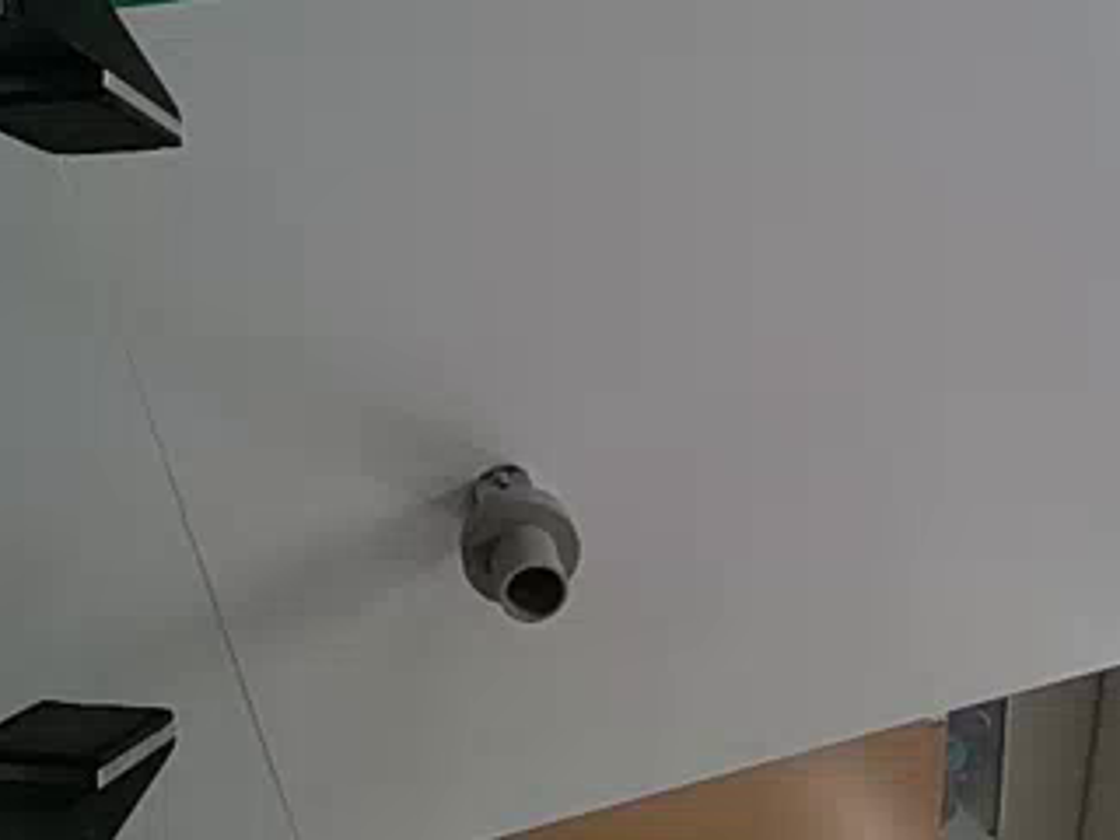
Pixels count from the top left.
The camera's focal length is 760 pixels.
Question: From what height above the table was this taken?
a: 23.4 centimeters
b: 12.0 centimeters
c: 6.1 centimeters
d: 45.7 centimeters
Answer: d

